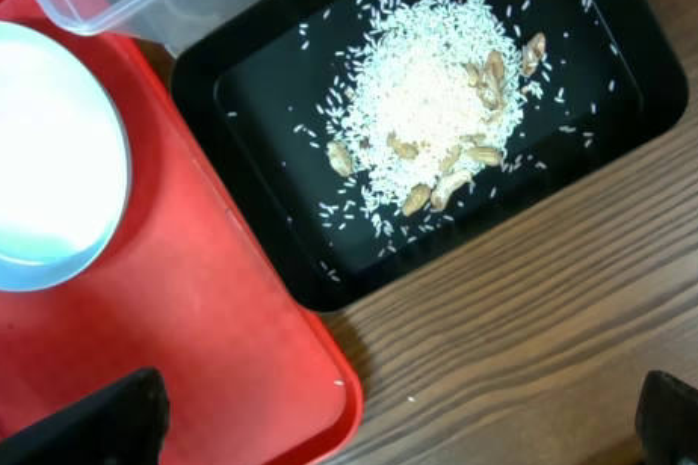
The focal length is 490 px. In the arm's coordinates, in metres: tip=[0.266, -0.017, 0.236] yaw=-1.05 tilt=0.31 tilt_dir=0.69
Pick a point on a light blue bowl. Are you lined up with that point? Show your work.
Light blue bowl: pixel (24, 141)
Where the gripper would land: (422, 221)
Error right in the picture ≈ -0.285 m
Error up in the picture ≈ 0.054 m
Picture right, in the arm's axes = (cos(yaw), sin(yaw)) = (cos(-1.05), sin(-1.05)) = (0.498, -0.867)
Picture up, in the arm's axes = (-sin(yaw), cos(yaw)) = (0.867, 0.498)
Move = error right × picture right + error up × picture up = -0.285 × (0.498, -0.867) + 0.054 × (0.867, 0.498) = (-0.095, 0.274) m
New position = tip + move = (0.266, -0.017) + (-0.095, 0.274) = (0.171, 0.257) m
Length of the move = √((-0.095)² + 0.274²) = 0.290 m
Lined up (within 0.02 m)? 0.290 ≥ 0.02, so no
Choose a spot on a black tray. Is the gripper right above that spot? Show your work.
Black tray: pixel (250, 83)
Where the gripper would land: (422, 221)
Error right in the picture ≈ -0.119 m
Error up in the picture ≈ 0.094 m
Picture right, in the arm's axes = (cos(yaw), sin(yaw)) = (cos(-1.05), sin(-1.05)) = (0.498, -0.867)
Picture up, in the arm's axes = (-sin(yaw), cos(yaw)) = (0.867, 0.498)
Move = error right × picture right + error up × picture up = -0.119 × (0.498, -0.867) + 0.094 × (0.867, 0.498) = (0.022, 0.150) m
New position = tip + move = (0.266, -0.017) + (0.022, 0.150) = (0.288, 0.133) m
Length of the move = √(0.022² + 0.150²) = 0.152 m
Lined up (within 0.02 m)? 0.152 ≥ 0.02, so no
